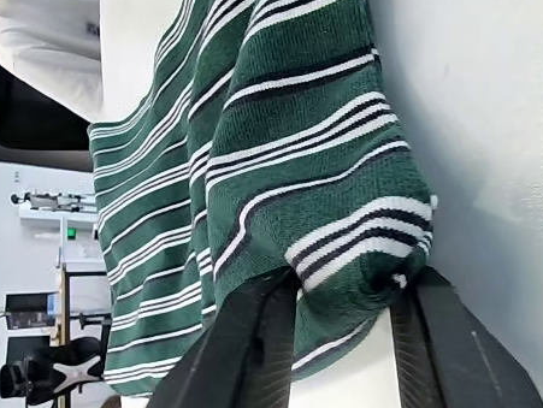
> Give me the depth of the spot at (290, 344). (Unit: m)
0.075m.
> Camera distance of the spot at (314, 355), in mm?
104mm.
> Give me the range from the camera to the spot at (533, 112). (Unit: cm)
7.6cm.
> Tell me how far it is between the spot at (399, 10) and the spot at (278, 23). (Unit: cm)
3.7cm.
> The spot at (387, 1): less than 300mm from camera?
Yes.
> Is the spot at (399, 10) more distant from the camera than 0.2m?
No.
